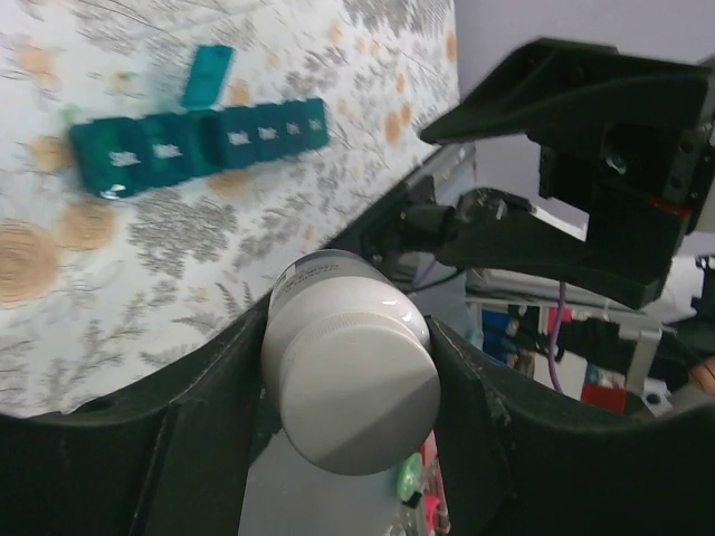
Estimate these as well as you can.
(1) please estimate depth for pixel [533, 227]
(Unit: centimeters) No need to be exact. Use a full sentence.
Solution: Seen from the camera, pixel [533, 227] lies at a depth of 29cm.
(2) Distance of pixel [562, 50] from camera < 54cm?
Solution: yes
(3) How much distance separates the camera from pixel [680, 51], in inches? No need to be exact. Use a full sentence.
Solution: The distance between the lens and pixel [680, 51] is 22in.
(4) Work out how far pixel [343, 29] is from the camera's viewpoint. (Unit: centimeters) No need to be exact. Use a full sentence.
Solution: From where the picture was taken, pixel [343, 29] is about 41cm away.
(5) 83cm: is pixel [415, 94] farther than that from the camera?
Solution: no
